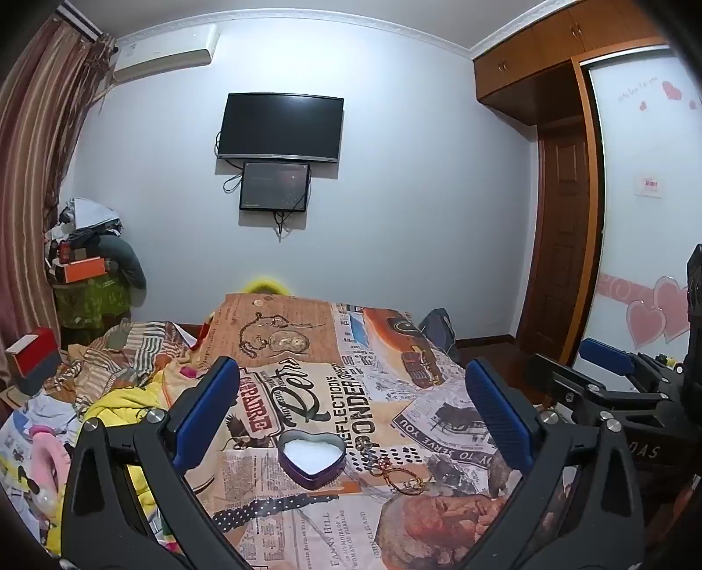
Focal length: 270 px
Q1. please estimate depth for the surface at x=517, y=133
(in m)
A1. 1.779 m

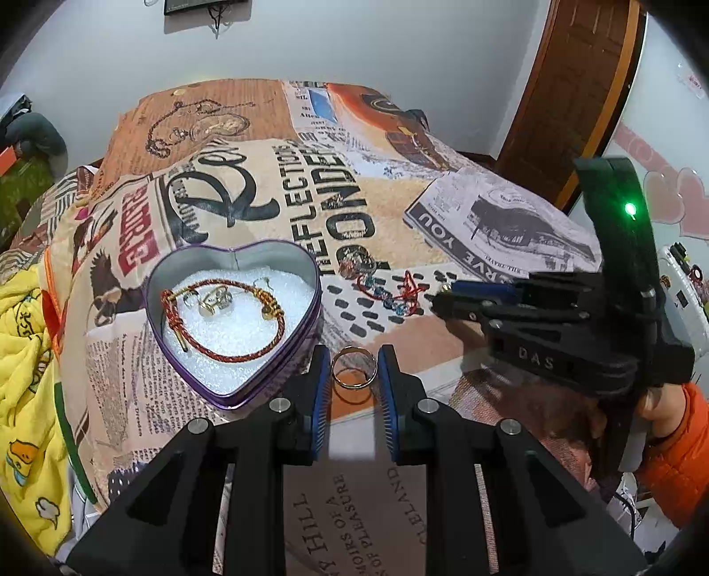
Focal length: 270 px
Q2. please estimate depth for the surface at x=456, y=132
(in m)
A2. 1.664 m

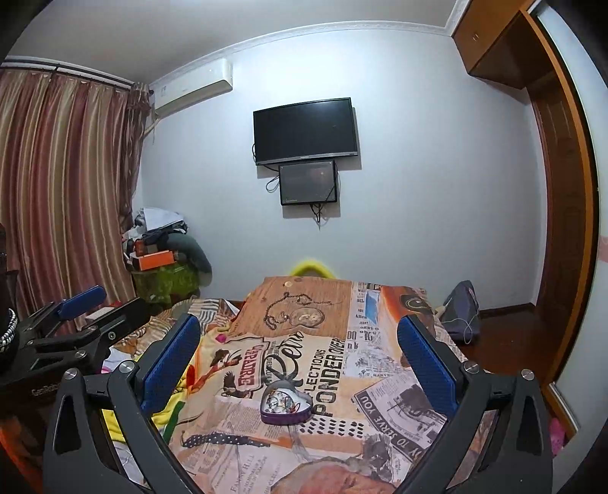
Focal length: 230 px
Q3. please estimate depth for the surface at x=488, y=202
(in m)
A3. 1.317 m

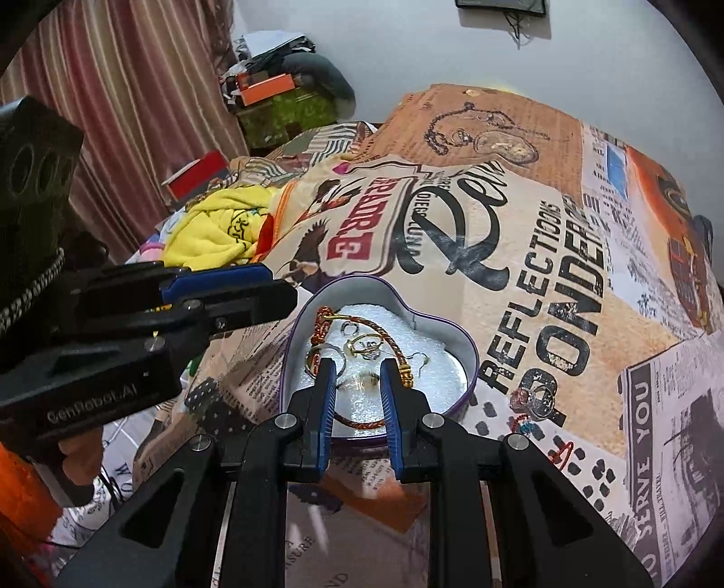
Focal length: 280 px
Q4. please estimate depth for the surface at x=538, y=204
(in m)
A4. 0.219 m

